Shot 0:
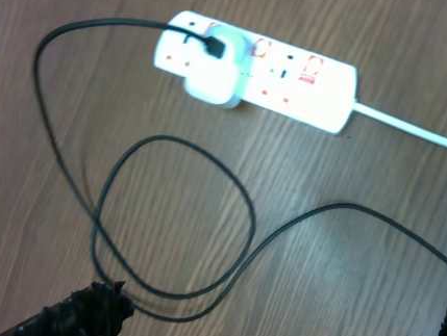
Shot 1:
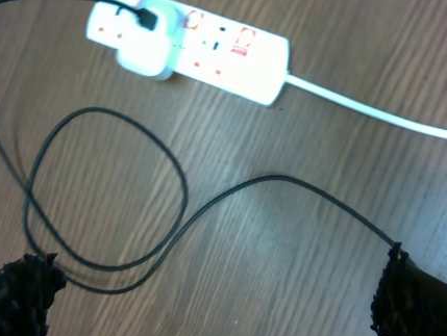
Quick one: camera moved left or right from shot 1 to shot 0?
left

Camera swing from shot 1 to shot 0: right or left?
left

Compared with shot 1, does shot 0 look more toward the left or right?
left

